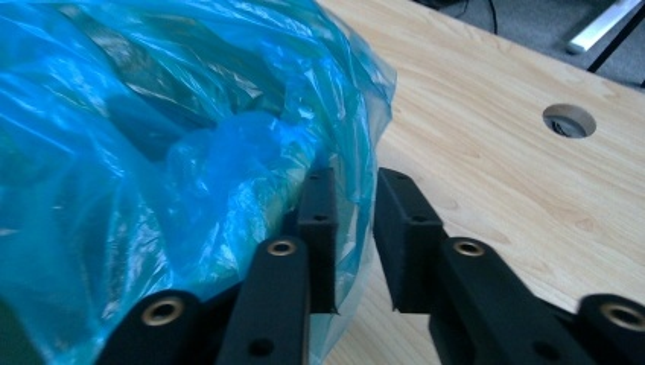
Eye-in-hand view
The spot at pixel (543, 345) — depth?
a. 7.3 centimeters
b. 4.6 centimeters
b
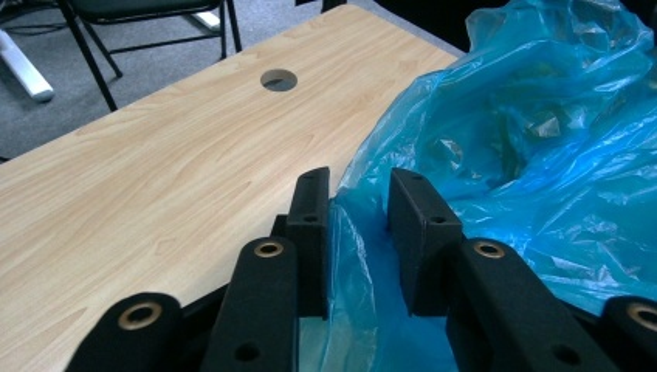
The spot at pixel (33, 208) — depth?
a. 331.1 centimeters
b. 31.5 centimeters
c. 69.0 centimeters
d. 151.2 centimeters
b
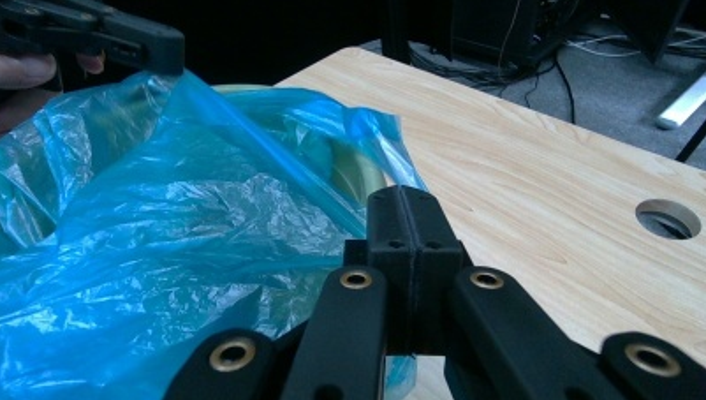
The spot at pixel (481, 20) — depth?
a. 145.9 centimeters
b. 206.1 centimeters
a
